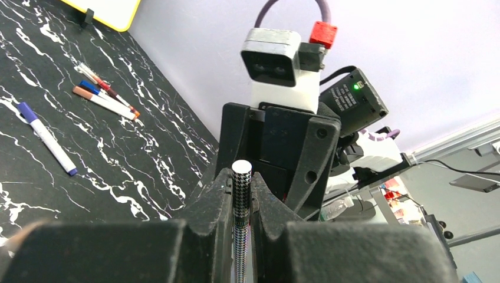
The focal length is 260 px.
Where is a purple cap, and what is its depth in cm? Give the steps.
Pixel: (30, 116)
Edges: (20, 103), (33, 120)
Size in pixels = √((33 − 20)² + (120 − 103)²) = 21 px
Actual size ≈ 2.9 cm
Distance from the camera = focal length × actual size ÷ size in pixels = 260 × 2.9 ÷ 21 = 35.9 cm
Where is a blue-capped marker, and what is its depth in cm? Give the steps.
Pixel: (42, 132)
Edges: (20, 103), (75, 174)
Size in pixels = √((75 − 20)² + (174 − 103)²) = 90 px
Actual size ≈ 12.4 cm
Distance from the camera = focal length × actual size ÷ size in pixels = 260 × 12.4 ÷ 90 = 35.8 cm
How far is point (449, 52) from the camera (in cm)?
59.5
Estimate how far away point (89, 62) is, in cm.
51.1
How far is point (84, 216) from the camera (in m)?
0.361
